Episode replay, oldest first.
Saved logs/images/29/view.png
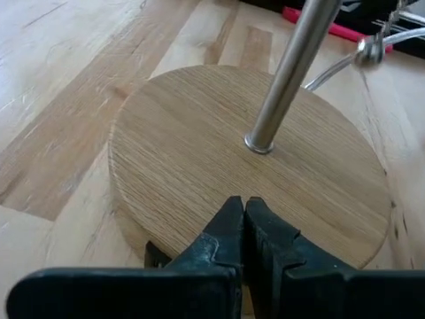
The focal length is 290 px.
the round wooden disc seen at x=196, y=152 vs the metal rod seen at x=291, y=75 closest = metal rod
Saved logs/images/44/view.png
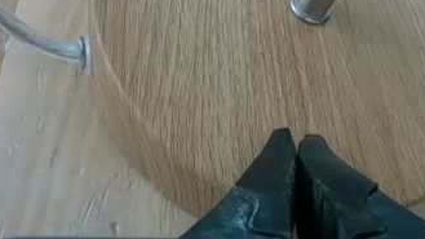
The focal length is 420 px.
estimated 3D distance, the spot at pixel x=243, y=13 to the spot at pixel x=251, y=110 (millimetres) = 37
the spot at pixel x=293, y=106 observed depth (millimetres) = 134
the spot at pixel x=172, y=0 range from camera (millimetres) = 140
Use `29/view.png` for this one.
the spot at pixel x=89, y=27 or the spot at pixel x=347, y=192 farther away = spot at pixel x=89, y=27
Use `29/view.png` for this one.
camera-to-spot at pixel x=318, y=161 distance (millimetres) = 151
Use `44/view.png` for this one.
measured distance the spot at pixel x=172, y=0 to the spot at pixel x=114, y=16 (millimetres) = 20
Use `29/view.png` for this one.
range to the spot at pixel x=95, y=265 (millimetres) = 114
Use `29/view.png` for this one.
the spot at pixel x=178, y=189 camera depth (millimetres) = 124
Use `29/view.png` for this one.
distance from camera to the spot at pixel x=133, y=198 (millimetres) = 117
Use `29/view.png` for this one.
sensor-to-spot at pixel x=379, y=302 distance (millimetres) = 34
